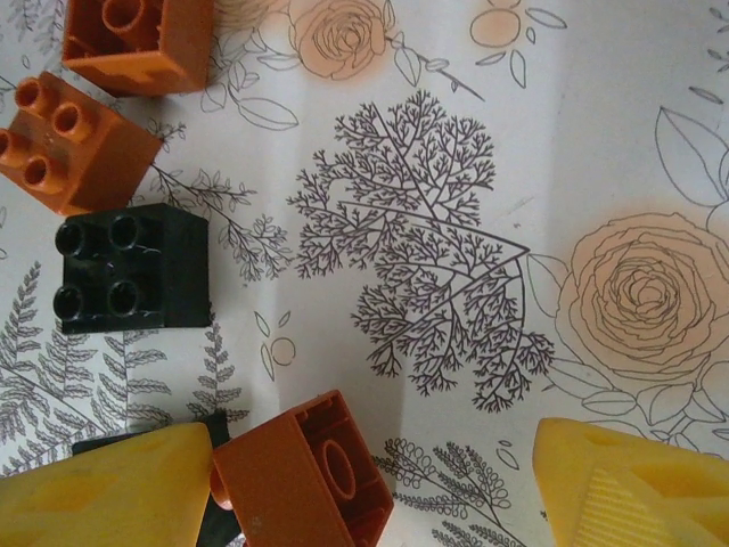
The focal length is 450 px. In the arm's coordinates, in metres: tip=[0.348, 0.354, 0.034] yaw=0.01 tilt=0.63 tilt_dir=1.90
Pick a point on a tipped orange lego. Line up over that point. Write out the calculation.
Tipped orange lego: at (297, 472)
Spot straight below the gripper: (388, 427)
Error right in the picture: about -0.012 m
Error up in the picture: about -0.003 m
Picture right, in the arm's axes = (cos(yaw), sin(yaw)) = (cos(0.01), sin(0.01)) = (1.000, 0.010)
Picture up, in the arm's axes = (-sin(yaw), cos(yaw)) = (-0.010, 1.000)
Move = error right * picture right + error up * picture up = -0.012 * (1.000, 0.010) + (-0.003) * (-0.010, 1.000) = (-0.012, -0.003) m
Goal = tip + move = (0.348, 0.354) + (-0.012, -0.003) = (0.336, 0.351) m
Distance to move = sqrt((-0.012)^2 + (-0.003)^2) = 0.012 m
Lined up before the move (within 0.02 m)? 0.012 < 0.02, so yes
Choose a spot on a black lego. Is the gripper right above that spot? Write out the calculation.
Black lego: at (131, 268)
Spot straight below the gripper: (388, 427)
Error right in the picture: about -0.061 m
Error up in the picture: about 0.040 m
Picture right, in the arm's axes = (cos(yaw), sin(yaw)) = (cos(0.01), sin(0.01)) = (1.000, 0.010)
Picture up, in the arm's axes = (-sin(yaw), cos(yaw)) = (-0.010, 1.000)
Move = error right * picture right + error up * picture up = -0.061 * (1.000, 0.010) + 0.040 * (-0.010, 1.000) = (-0.061, 0.039) m
Goal = tip + move = (0.348, 0.354) + (-0.061, 0.039) = (0.287, 0.393) m
Distance to move = sqrt((-0.061)^2 + 0.039^2) = 0.072 m
Lined up (within 0.02 m)? 0.072 >= 0.02, so no
